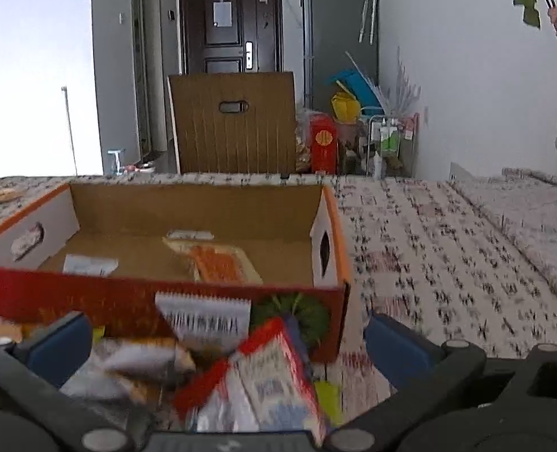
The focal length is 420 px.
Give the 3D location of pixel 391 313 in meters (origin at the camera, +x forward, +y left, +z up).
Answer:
(0.365, -0.102, -0.078)

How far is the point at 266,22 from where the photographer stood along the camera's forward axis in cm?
441.3

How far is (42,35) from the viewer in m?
2.42

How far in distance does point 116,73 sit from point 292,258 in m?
3.04

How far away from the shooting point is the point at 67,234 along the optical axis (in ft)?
1.58

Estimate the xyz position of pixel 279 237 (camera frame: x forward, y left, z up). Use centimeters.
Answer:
(50.3, -0.2, -1.4)

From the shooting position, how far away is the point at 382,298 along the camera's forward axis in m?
0.39

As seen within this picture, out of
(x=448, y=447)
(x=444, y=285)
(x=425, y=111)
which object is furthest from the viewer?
(x=425, y=111)

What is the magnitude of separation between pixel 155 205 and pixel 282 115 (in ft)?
2.85

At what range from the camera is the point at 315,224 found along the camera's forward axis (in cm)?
48.3

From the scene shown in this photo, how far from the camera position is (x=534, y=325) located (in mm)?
332

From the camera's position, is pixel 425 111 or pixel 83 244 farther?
pixel 425 111

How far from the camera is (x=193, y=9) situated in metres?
4.35

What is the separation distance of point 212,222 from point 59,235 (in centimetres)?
18.9

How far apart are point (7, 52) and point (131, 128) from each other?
1.26 metres

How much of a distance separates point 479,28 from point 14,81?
2.96 m

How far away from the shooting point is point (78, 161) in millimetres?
2784

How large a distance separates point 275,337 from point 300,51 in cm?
475.3

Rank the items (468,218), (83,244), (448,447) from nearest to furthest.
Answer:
(448,447) < (83,244) < (468,218)

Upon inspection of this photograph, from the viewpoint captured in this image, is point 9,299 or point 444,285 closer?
point 9,299

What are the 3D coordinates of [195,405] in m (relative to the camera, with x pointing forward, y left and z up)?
(0.220, 0.045, -0.102)

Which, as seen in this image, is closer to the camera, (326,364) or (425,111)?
(326,364)

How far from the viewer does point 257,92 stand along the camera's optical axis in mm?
1271
